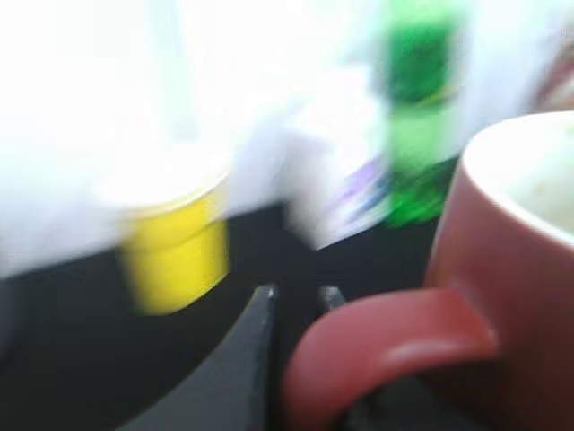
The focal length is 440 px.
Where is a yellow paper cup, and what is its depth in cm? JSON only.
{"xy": [174, 246], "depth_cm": 26.9}
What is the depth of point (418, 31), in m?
0.31
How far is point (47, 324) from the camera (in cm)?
27.4
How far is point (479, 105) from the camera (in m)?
0.50
